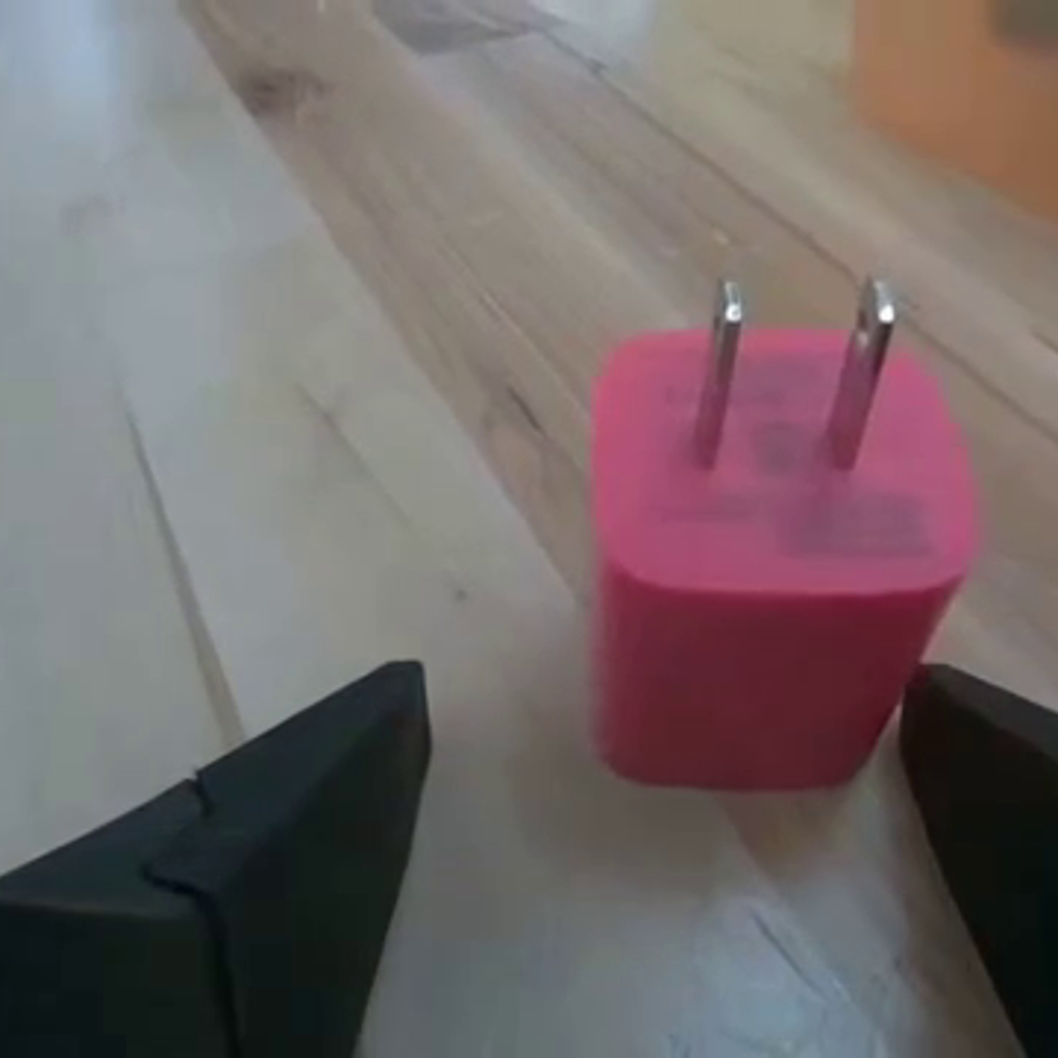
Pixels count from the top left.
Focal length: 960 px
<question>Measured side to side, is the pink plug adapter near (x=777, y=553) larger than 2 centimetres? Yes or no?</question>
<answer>yes</answer>
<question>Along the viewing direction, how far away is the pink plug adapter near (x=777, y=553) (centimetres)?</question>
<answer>7.9 centimetres</answer>
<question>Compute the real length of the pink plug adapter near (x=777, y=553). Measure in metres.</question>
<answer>0.049 metres</answer>
